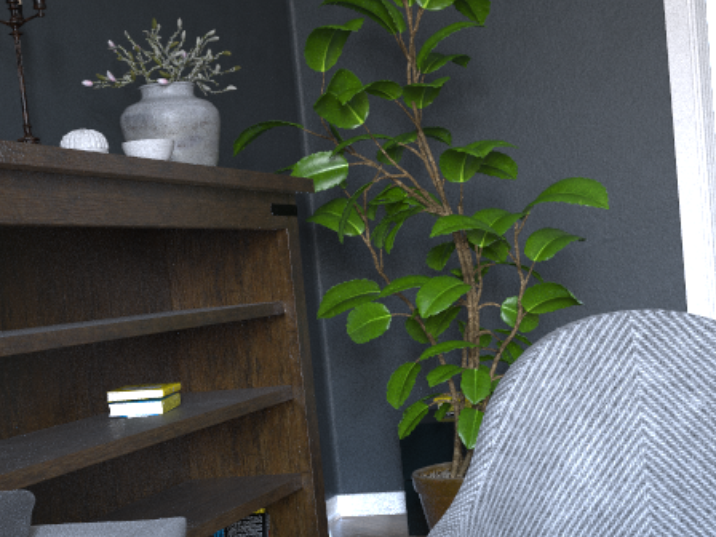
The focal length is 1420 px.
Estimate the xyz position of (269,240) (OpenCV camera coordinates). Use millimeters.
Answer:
(-240, -74, 3906)

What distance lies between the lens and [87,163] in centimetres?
268

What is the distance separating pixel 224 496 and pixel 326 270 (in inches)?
72.5

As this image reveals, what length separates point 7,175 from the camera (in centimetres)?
250

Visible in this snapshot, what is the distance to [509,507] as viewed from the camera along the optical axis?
6.03 feet

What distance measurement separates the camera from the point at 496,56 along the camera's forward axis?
513 cm

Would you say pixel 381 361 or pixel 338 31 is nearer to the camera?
pixel 338 31

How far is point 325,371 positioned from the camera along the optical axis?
5.33 m

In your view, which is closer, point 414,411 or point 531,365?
point 531,365

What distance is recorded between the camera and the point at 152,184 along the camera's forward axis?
10.0 feet

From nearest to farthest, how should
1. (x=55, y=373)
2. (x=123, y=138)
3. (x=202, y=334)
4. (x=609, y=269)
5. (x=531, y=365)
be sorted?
1. (x=531, y=365)
2. (x=55, y=373)
3. (x=123, y=138)
4. (x=202, y=334)
5. (x=609, y=269)

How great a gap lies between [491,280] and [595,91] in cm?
76

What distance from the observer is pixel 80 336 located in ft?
9.02

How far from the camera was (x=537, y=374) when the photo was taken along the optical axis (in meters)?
1.91

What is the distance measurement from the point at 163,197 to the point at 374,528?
7.26 ft

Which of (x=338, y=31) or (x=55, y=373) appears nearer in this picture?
(x=55, y=373)

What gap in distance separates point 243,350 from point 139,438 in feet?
3.32

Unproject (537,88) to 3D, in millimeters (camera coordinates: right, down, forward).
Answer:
(641, -636, 5084)

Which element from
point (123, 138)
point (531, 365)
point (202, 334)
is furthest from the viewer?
point (202, 334)

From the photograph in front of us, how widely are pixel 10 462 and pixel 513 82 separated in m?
2.95

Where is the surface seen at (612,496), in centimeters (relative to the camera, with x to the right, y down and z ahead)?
(35, 31, 192)

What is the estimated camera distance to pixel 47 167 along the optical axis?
8.34 ft

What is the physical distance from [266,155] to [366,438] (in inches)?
44.5
